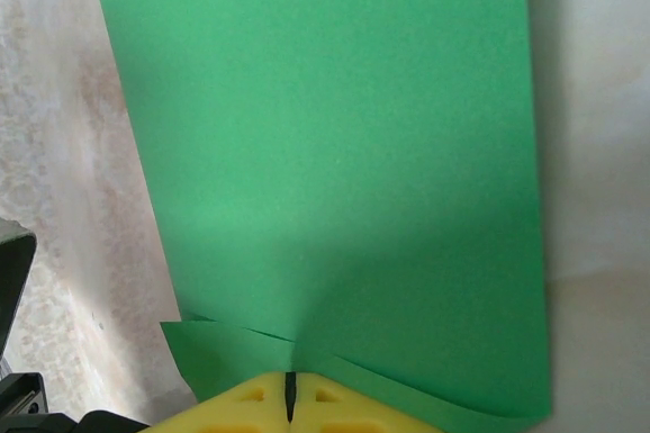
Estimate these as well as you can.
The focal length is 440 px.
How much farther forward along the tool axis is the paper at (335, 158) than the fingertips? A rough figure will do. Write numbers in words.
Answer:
Six millimetres
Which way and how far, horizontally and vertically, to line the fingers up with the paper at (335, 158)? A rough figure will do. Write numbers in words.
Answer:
Right seven millimetres / up fifty millimetres
